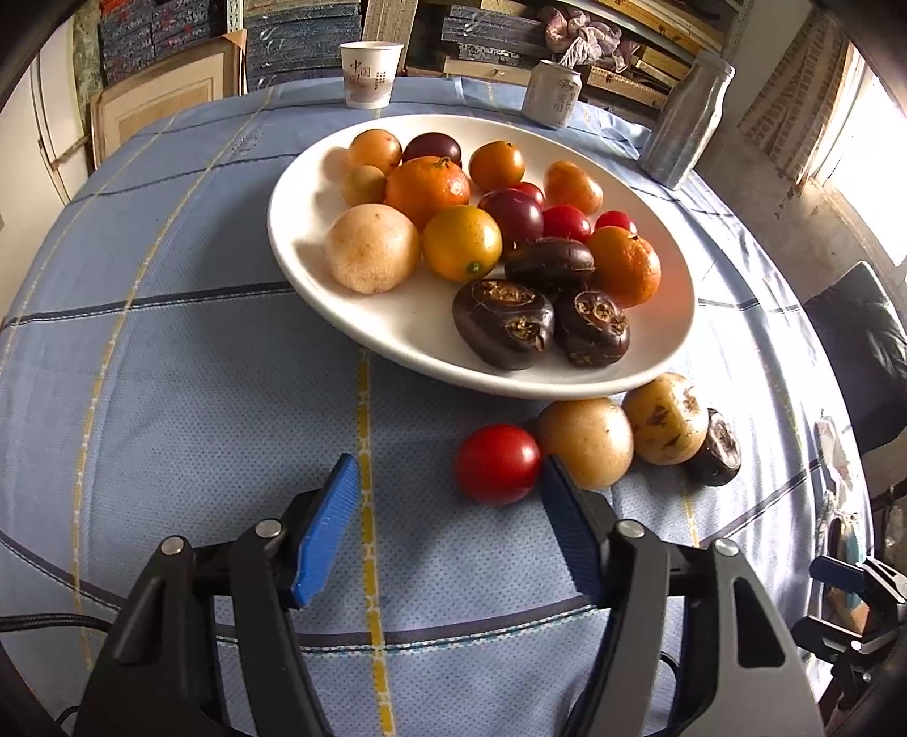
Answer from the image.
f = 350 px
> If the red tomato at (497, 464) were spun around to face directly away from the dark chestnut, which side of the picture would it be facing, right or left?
left
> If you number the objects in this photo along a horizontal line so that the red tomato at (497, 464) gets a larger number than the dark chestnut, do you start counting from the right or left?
right
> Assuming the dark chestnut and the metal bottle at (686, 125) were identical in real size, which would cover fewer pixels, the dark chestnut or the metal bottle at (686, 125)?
the metal bottle
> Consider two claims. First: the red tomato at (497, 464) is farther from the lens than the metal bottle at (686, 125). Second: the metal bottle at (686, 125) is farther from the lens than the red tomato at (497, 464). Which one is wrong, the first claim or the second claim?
the first claim
